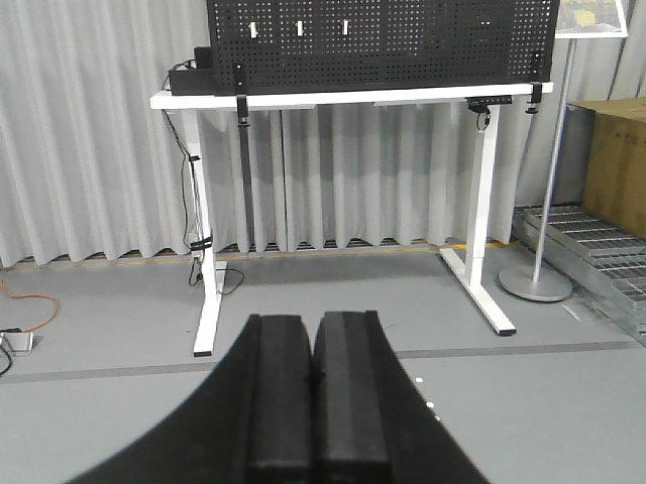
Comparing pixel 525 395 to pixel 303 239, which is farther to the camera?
pixel 303 239

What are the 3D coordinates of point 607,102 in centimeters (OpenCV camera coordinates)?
(134.5, -54.2, 229.8)

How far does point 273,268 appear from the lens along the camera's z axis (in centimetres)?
224.0

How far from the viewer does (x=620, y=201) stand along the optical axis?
6.672ft

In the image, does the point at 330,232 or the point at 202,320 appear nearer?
the point at 202,320

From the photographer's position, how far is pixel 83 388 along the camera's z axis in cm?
148.9

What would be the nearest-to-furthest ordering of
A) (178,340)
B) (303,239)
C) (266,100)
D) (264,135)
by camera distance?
(266,100), (178,340), (264,135), (303,239)

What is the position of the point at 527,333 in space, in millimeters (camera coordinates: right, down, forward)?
(738, 389, 1728)

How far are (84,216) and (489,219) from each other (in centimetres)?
188.6

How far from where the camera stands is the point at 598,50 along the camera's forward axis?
2265 millimetres

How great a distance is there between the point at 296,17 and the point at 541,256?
1.34 m

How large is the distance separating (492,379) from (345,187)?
3.476ft

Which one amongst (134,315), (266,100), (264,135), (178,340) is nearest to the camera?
(266,100)

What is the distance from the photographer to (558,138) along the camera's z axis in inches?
70.87

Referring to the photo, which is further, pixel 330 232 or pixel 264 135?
pixel 330 232

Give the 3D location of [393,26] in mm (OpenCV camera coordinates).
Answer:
(221, -537, 1384)

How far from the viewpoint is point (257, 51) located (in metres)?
1.37

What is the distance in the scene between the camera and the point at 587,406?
138.4 cm

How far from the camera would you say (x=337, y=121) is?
212.6cm

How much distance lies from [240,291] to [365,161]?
795 mm

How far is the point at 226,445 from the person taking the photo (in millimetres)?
72

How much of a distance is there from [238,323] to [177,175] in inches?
30.30

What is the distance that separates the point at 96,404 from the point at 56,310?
64.5 cm
